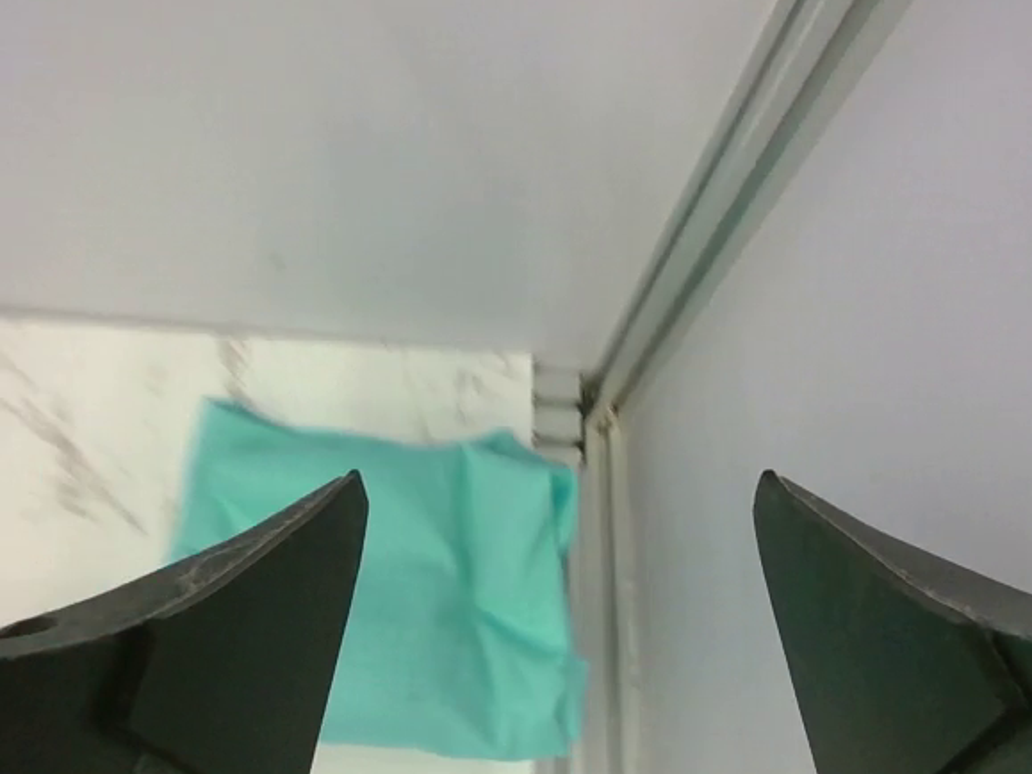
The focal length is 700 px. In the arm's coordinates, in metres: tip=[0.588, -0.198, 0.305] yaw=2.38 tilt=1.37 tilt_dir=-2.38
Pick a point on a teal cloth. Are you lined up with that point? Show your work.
Teal cloth: at (460, 666)
Spot straight below the gripper: (464, 669)
Error right in the image ~ -0.003 m
Error up in the image ~ 0.001 m
Image right, in the arm's axes = (cos(yaw), sin(yaw)) = (cos(2.38), sin(2.38)) = (-0.724, 0.690)
Image up, in the arm's axes = (-sin(yaw), cos(yaw)) = (-0.690, -0.724)
Move = error right * image right + error up * image up = -0.003 * (-0.724, 0.690) + 0.001 * (-0.690, -0.724) = (0.001, -0.003) m
Target = tip + move = (0.588, -0.198) + (0.001, -0.003) = (0.589, -0.201) m
Length of the move = sqrt(0.001**2 + (-0.003)**2) = 0.003 m
Lined up (within 0.02 m)? 0.003 < 0.02, so yes
